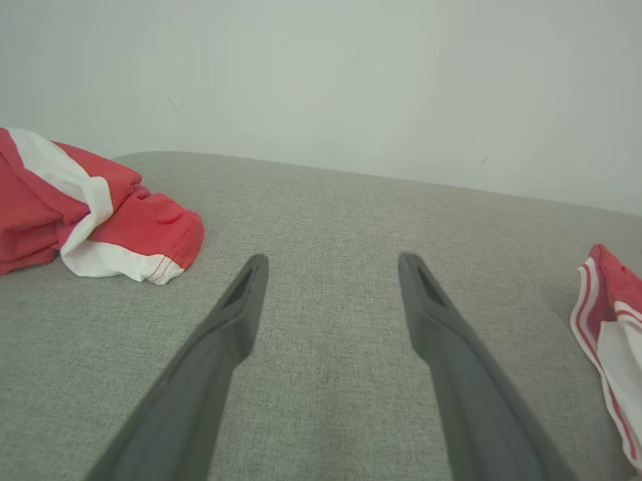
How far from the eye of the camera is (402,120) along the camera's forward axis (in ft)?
1.912

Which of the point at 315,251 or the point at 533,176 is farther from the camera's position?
the point at 533,176

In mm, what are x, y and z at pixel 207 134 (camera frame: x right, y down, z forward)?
(-211, -198, 620)

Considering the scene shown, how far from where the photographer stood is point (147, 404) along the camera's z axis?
60 millimetres

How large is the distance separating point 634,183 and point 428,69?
46.9 centimetres

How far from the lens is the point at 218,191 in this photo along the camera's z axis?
14.16 inches

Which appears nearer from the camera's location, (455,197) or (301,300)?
(301,300)

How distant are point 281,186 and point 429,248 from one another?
0.600 feet

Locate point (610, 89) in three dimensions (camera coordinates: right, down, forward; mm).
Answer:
(492, -258, 529)

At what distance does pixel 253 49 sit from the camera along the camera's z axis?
54.7cm

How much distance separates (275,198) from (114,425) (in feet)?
0.804

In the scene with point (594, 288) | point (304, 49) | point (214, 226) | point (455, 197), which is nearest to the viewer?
point (594, 288)

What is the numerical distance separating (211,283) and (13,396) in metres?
0.124

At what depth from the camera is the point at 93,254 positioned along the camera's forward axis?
0.788 ft

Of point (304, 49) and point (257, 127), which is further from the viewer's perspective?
point (257, 127)

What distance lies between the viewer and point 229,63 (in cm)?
55.9

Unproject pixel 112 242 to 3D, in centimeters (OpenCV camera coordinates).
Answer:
(-15.6, 0.1, 24.5)

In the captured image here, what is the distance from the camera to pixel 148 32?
0.545 m

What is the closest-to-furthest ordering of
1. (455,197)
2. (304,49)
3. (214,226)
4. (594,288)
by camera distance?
(594,288), (214,226), (455,197), (304,49)

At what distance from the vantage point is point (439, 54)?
52.9cm

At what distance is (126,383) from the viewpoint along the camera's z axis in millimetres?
179

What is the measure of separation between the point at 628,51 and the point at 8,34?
104.7cm

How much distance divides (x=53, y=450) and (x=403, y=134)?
60.2cm
